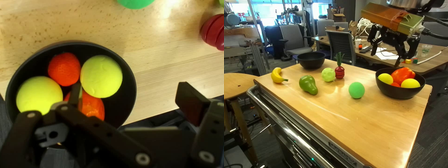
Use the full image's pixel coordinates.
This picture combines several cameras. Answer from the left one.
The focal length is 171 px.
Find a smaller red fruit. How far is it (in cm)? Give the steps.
Location: (64, 68)
Edge pixels: (52, 58), (78, 79)
Span in the image = √((78 − 52)² + (79 − 58)²) = 33 px
Physical span ≈ 4.4 cm
Distance = focal length × physical span ÷ span in the image = 171 × 4.4 ÷ 33 = 22.8 cm
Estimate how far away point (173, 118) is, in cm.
174.5
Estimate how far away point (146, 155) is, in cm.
6.9
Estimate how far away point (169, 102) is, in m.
0.374
